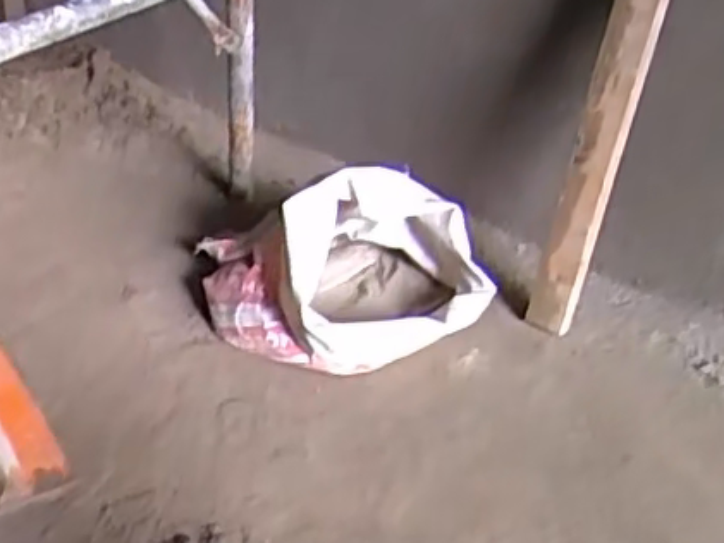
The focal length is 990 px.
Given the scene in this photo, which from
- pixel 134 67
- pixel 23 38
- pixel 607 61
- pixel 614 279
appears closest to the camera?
pixel 23 38

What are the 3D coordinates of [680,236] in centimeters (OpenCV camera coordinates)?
(48.5, -5.4, 151.8)

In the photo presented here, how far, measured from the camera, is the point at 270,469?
4.176 ft

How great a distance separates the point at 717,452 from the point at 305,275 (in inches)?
24.31

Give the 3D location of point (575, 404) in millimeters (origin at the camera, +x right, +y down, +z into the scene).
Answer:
(305, 191, 1421)

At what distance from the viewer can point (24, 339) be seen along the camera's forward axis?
4.893 feet

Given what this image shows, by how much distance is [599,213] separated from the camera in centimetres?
147.1

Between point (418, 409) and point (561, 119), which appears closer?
point (418, 409)

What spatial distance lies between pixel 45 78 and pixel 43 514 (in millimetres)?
1170

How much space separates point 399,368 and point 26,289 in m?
0.618

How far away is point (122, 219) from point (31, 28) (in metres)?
0.528

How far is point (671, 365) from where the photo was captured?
5.052 feet

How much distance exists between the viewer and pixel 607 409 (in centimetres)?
140.5

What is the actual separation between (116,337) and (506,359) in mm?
594

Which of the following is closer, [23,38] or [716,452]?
[23,38]

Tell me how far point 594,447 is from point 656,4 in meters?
0.602

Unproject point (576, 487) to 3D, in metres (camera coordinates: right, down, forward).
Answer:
(0.277, 0.279, 1.282)

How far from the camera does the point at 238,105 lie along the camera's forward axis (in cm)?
163.7

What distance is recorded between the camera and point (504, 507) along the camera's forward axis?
4.109 feet

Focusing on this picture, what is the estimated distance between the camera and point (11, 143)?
191.7 centimetres

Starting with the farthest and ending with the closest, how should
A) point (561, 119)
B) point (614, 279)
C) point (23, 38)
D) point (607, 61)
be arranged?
point (561, 119), point (614, 279), point (607, 61), point (23, 38)

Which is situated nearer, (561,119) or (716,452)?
(716,452)

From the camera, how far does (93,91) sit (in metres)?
2.036
